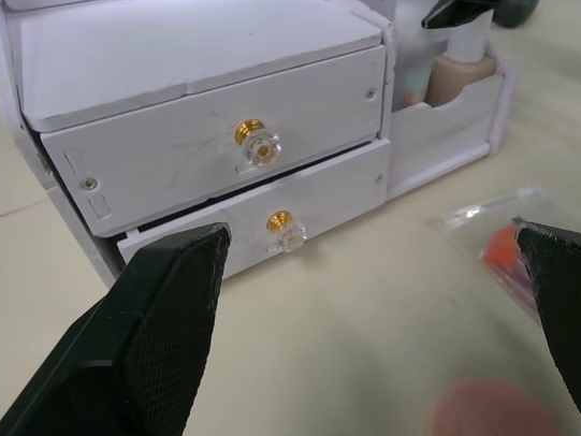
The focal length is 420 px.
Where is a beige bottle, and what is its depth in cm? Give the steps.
Pixel: (465, 64)
Opposite edges: (448, 39), (475, 82)
Span in the image = √((475 − 448)² + (82 − 39)²) = 51 px
Actual span ≈ 3.4 cm
Depth = focal length × actual span ÷ span in the image = 420 × 3.4 ÷ 51 = 28.0 cm
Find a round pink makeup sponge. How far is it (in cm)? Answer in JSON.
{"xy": [487, 422], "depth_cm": 17.0}
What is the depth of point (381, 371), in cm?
19.8
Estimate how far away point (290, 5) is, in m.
0.23
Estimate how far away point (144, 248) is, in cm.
7.7
